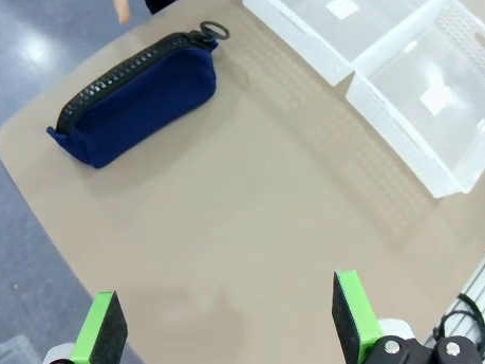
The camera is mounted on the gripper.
What's the range from the camera to the navy-blue pouch near x=157, y=86? Answer in cm. Leave out the unit.
44.4
Measure longest side of the navy-blue pouch near x=157, y=86. Answer in cm. Leave out the unit.
21.2
What's the z-distance of the zipper near x=136, y=65 from the camera? Answer in cm. Leave out the unit.
40.8
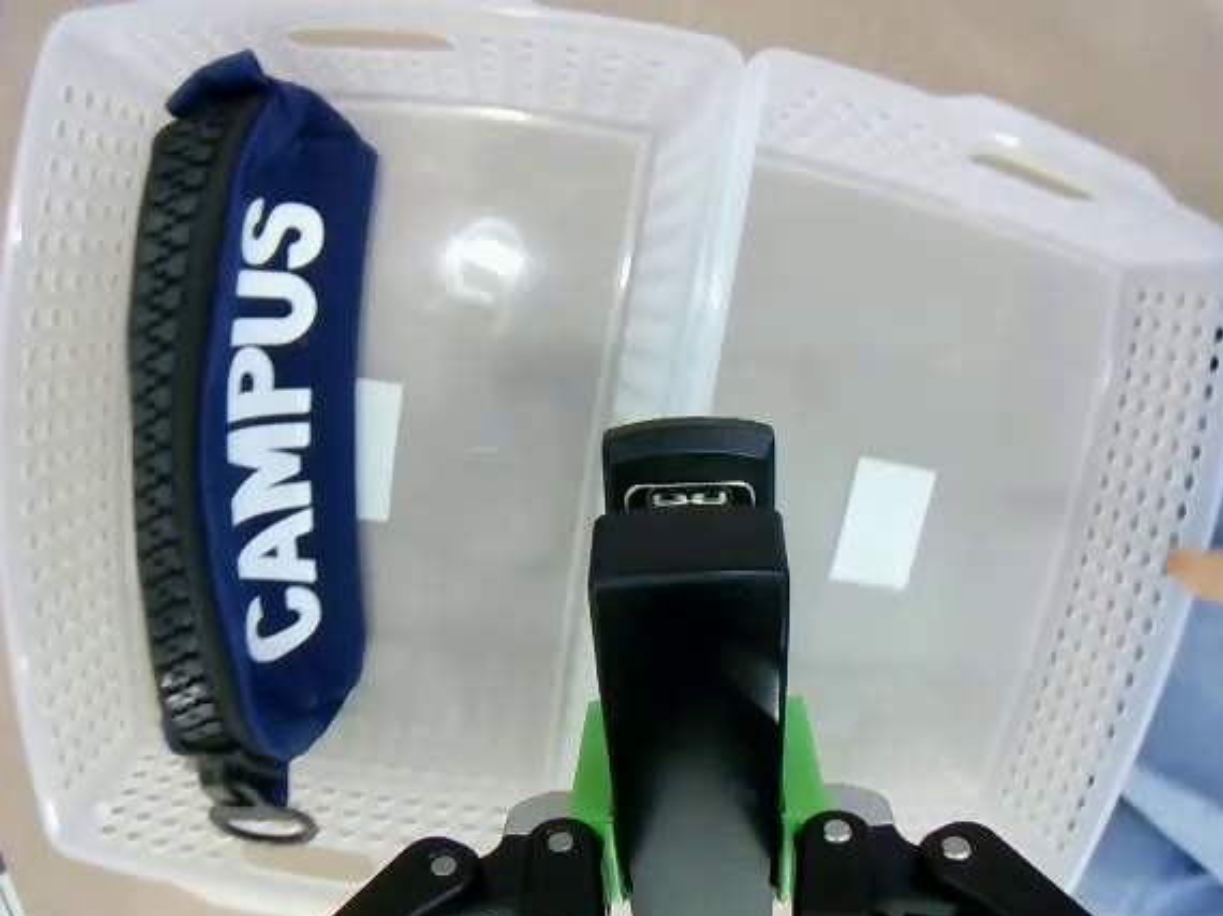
What's the range from the camera to the white sticker near x=889, y=498? Answer in cm. Leave out the unit.
30.5
Measure longest side of the white sticker near x=889, y=498. Answer in cm. Leave out the unit.
5.1
What's the z-distance of the navy-blue pouch near x=260, y=526 from the camera? Answer in cm. Leave out the unit.
22.9
